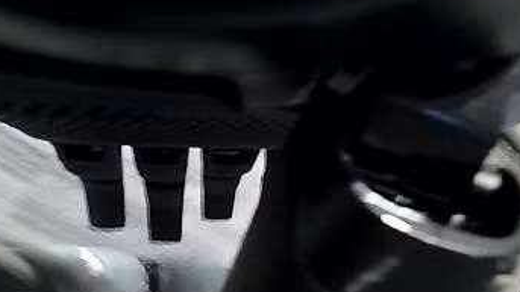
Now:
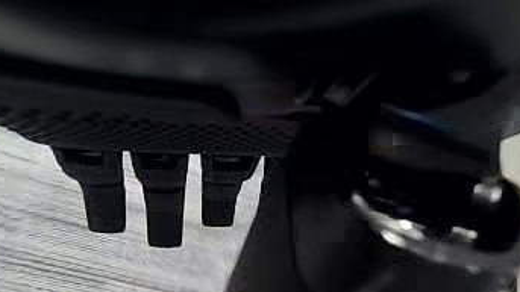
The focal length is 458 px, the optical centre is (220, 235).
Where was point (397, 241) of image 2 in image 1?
moved
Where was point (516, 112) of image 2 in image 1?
on the gripper
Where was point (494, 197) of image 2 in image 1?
on the gripper
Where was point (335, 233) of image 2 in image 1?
on the gripper
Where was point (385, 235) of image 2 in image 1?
moved
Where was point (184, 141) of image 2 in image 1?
on the gripper
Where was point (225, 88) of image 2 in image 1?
on the gripper
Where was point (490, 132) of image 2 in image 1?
on the gripper
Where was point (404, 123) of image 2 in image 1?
on the gripper
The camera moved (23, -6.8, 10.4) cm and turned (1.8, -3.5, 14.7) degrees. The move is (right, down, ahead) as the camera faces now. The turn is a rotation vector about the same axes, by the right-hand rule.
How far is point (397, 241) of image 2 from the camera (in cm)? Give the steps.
Same point in image 1: it moved, so can't triangulate
Depth ≈ 6.3 cm
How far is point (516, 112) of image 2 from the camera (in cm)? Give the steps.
Same point in image 1: it moves with the camera, so can't triangulate
Depth ≈ 6.7 cm
